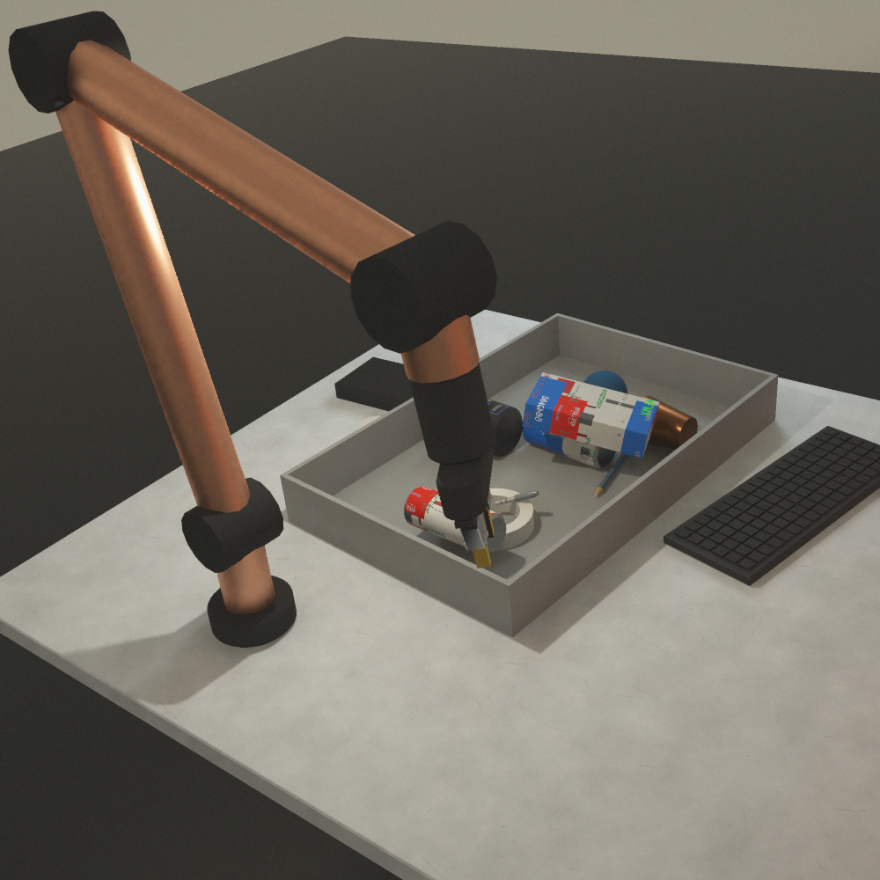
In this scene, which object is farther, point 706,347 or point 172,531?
point 706,347

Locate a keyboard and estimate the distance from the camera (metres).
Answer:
(781, 506), 1.452 metres

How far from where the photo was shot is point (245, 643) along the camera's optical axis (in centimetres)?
132.9

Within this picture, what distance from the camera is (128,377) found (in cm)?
339.6

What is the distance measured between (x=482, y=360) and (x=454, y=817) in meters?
0.82

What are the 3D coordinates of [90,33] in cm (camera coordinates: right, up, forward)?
(-33.4, 38.7, 108.4)

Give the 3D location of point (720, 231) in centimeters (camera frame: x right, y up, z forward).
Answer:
(97.4, 72.3, 395.0)

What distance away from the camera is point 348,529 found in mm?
1458

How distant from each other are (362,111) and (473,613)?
4.87m

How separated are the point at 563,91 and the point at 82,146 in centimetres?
499.8

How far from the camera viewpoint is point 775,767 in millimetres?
1109

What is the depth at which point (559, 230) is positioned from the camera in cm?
410.8

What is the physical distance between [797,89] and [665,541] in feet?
15.05

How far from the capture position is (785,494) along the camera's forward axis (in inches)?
58.04

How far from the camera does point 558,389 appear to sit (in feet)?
5.14

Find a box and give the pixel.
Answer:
(590,414)

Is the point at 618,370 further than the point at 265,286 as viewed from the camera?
No

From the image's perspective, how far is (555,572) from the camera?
4.385ft

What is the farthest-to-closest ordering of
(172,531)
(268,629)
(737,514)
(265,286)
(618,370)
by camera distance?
(265,286) → (618,370) → (172,531) → (737,514) → (268,629)
